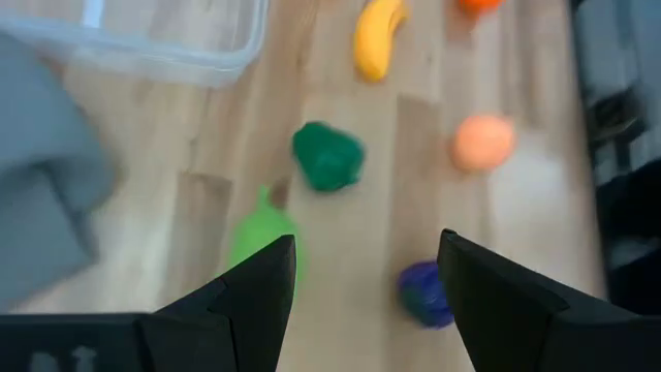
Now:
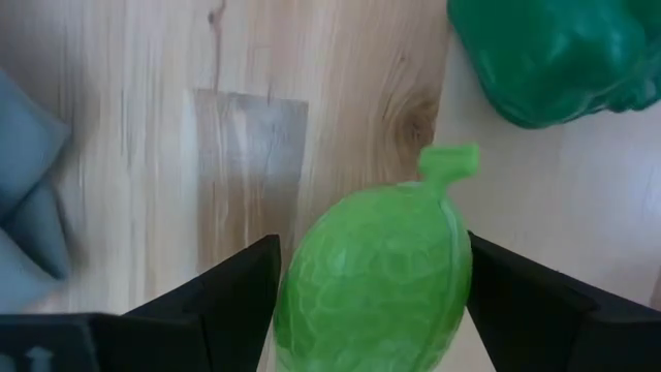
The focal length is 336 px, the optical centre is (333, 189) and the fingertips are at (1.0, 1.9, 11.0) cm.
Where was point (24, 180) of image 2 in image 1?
[83, 202]
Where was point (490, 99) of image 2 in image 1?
[310, 181]
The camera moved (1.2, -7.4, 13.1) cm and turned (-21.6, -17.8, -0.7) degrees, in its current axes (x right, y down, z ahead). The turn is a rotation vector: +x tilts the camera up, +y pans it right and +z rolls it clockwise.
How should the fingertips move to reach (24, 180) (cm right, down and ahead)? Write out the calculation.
Match in image 1: (83, 202)
Lens distortion: small
With the camera's turn undone = (83, 202) rotated by (21.6, 17.8, 0.7) degrees = (211, 76)
Disparity in x = 211 - 24 = 187 px
Pixels from centre = 211 - 333 = -122 px
Depth = (focal length × move right - pixels from centre × move ahead) / disparity = (336 × 1.2 - (-122) × 13.1) / 187 = (403.2 - (-1598.2)) / 187 = 2001.4 / 187 = 10.7 cm
Right of the camera ≈ -10.0 cm
Down from the camera ≈ -0.3 cm
From the fingertips = (right, down, depth) - fingertips = (-10.0, -0.3, 10.7) - (1.0, 1.9, 11.0) = (-11.0, -2.2, -0.3) cm
Between the fingers? no
